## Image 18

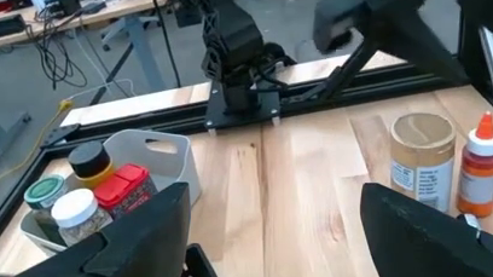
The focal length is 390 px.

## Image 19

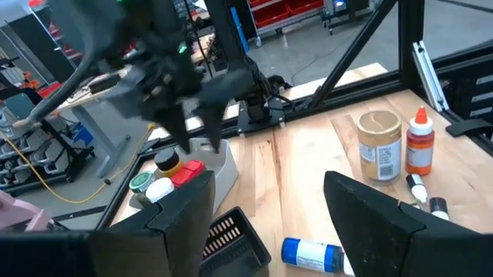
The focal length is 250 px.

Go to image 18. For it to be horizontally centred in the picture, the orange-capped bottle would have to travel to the left.
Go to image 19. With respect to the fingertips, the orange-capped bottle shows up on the right side of the frame.
